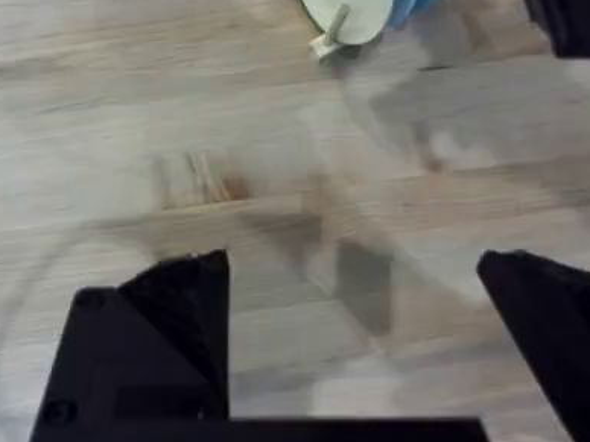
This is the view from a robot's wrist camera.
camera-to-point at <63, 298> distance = 0.42 m
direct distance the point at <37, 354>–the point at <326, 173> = 0.27 m
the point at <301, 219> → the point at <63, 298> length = 0.20 m
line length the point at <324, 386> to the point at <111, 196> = 0.23 m
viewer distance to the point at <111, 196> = 0.43 m
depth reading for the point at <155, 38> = 0.45 m
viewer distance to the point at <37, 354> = 0.41 m
